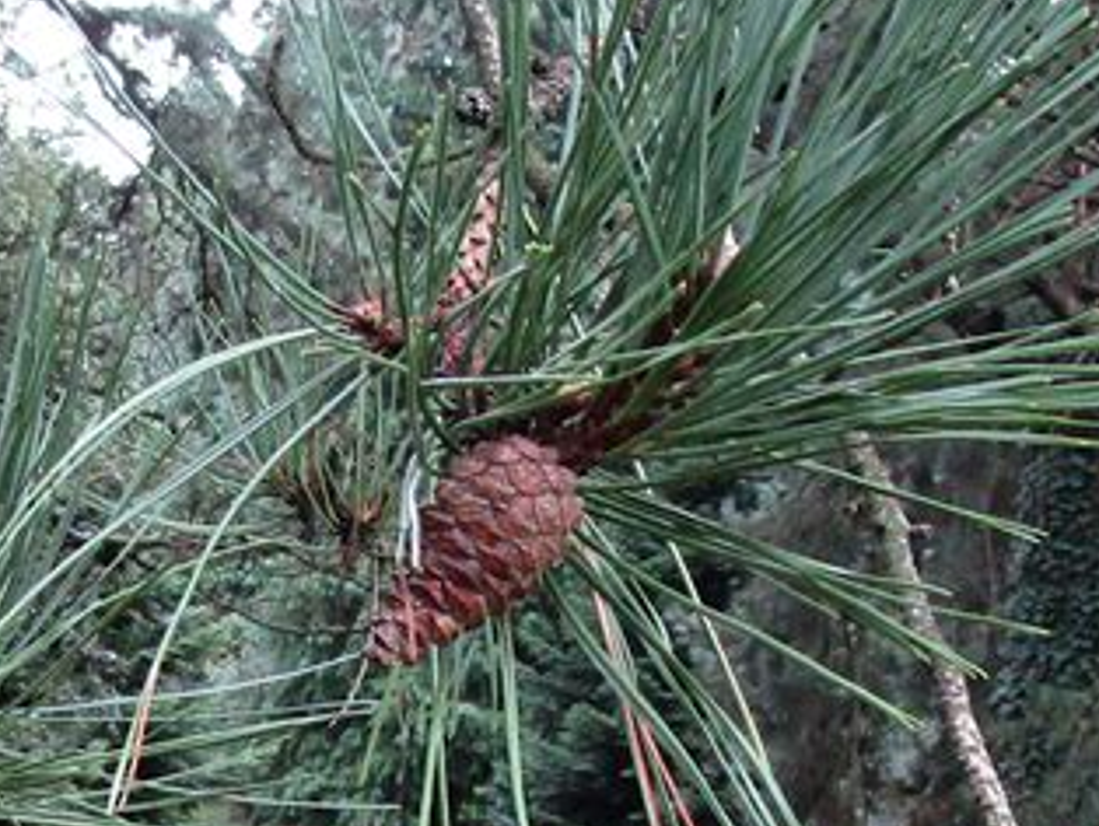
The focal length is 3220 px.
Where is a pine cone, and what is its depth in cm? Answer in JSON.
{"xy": [477, 547], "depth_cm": 106.8}
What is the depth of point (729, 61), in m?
1.065
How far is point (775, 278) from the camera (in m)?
1.069
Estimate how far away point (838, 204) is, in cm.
106.1
